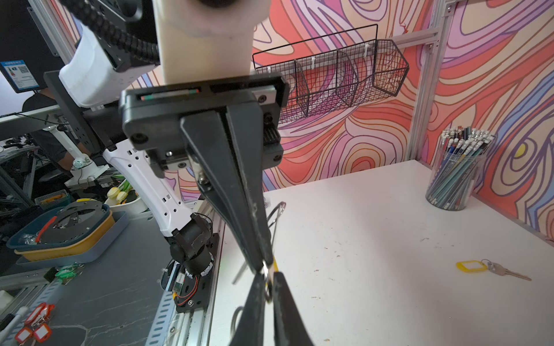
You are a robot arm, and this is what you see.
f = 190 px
Query: If a printed copy of the photo were rotated by 180 degrees twice, where would the key @ (495, 267) be, left or right?
Result: right
Query: Which side of the frame, right or left, holds the key @ (495, 267)?
Result: right
